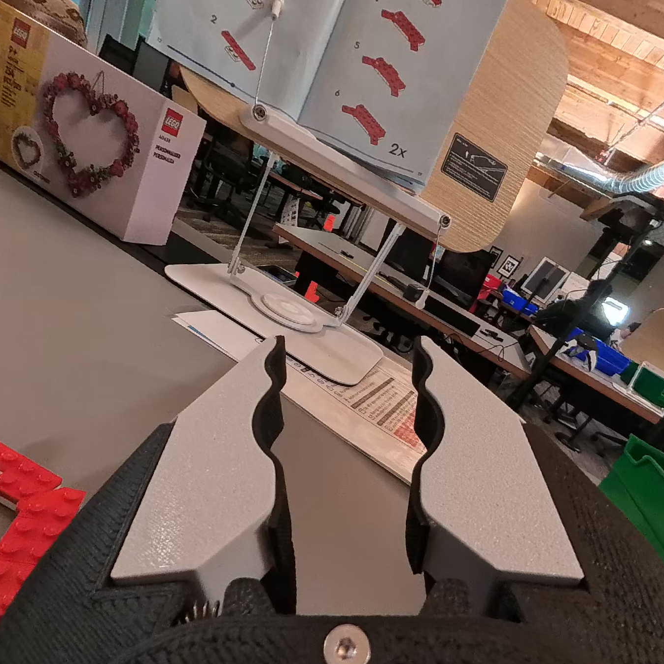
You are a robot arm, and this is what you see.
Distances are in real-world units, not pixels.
Prompt: Let me check the distance from pixel (157, 60) to pixel (107, 327).
Response: Approximately 3.931 meters

Prompt: From this vantage point, how far off is pixel (90, 291)?
Response: Approximately 0.315 meters

Prompt: Between pixel (585, 494) and pixel (268, 49), which is nearer the lens?
Response: Pixel (585, 494)

